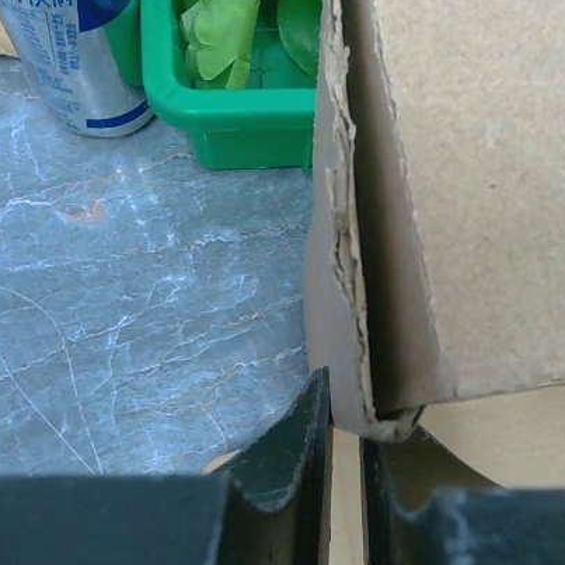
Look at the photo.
Euclidean distance to the can at pixel (70, 23) from fingertips (cm):
16.3
